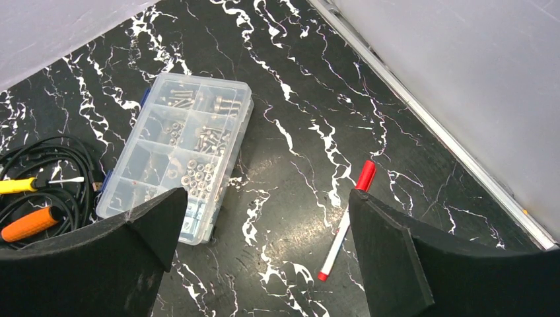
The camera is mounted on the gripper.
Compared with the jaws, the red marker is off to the right.
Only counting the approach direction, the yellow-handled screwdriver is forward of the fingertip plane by 14 centimetres.
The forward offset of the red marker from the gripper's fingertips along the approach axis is 12 centimetres.
